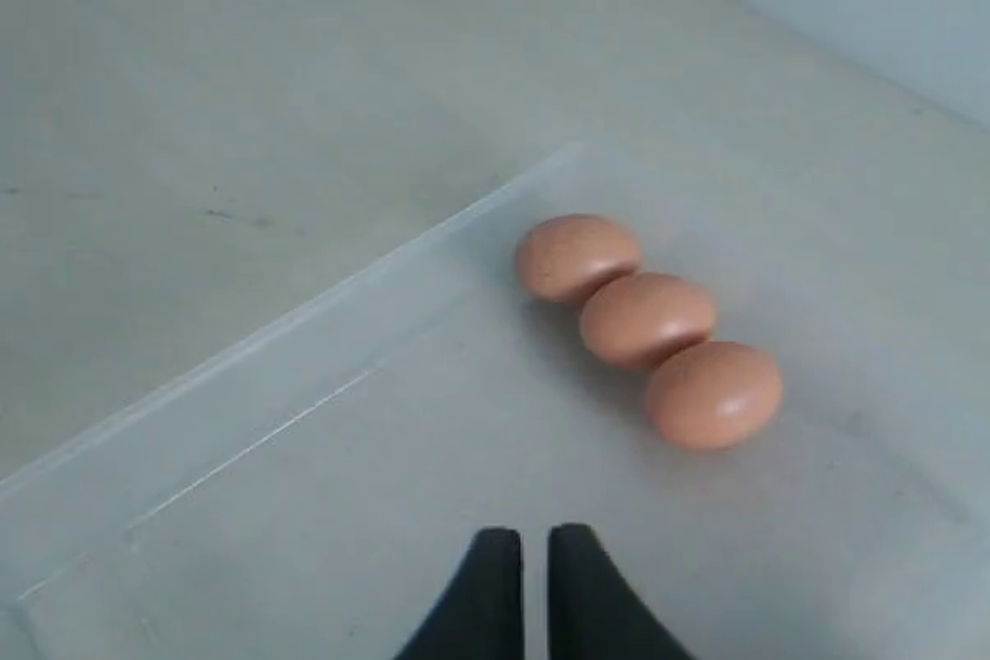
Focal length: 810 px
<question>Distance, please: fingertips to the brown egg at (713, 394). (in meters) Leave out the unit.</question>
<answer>0.210</answer>
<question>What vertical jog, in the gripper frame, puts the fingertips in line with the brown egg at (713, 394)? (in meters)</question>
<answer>0.049 down</answer>
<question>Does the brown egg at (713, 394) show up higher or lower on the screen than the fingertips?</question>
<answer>higher</answer>
